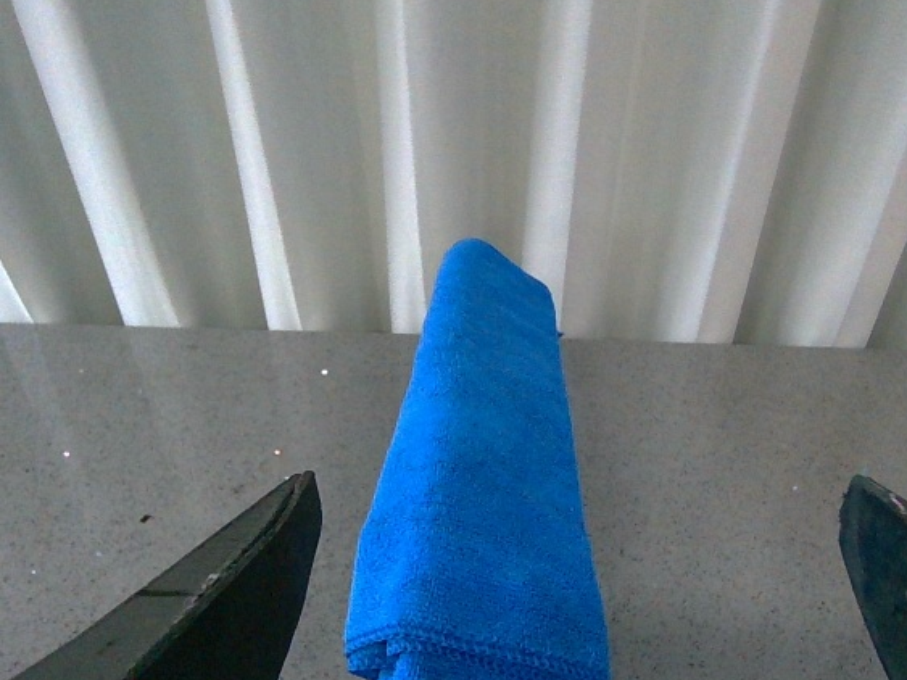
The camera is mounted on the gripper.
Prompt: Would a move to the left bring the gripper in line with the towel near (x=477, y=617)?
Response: yes

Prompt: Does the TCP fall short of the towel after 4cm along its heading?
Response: yes

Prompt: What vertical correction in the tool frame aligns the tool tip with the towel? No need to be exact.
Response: down by 13cm

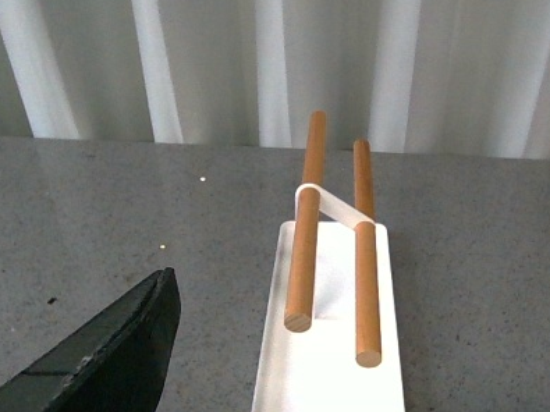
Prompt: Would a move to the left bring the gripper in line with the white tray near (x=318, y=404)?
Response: yes

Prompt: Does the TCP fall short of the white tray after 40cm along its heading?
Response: no

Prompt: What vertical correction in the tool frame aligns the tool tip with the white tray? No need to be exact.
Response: down by 27cm

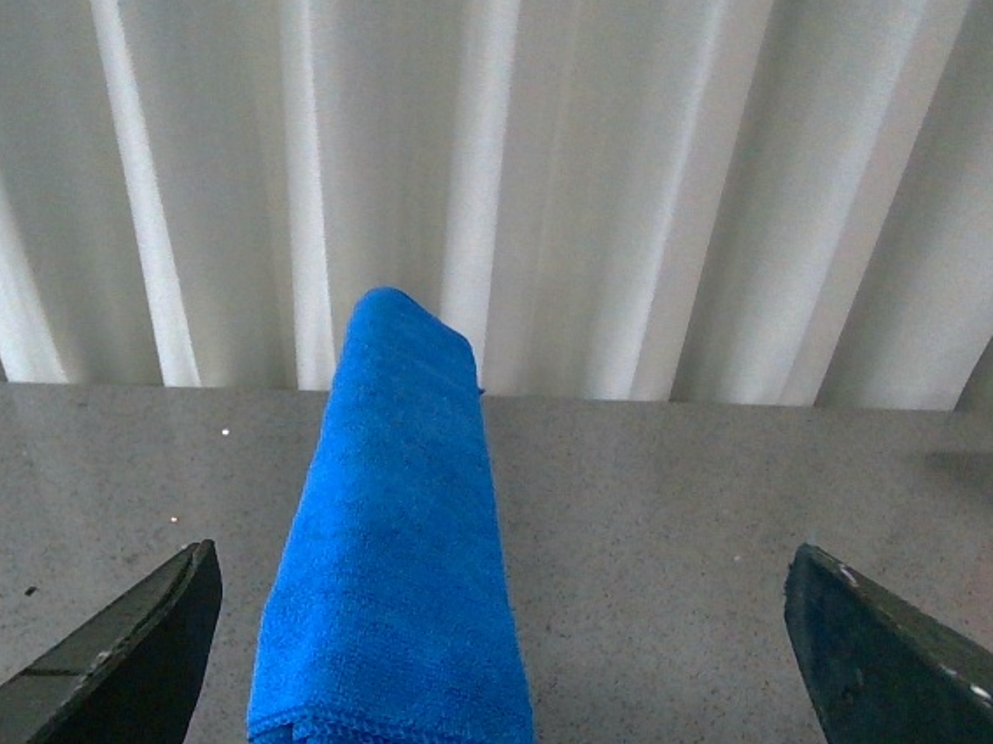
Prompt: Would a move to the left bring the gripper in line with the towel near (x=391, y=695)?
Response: yes

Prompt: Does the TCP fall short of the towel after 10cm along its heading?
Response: no

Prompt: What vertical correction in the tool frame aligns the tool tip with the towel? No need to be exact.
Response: down by 13cm

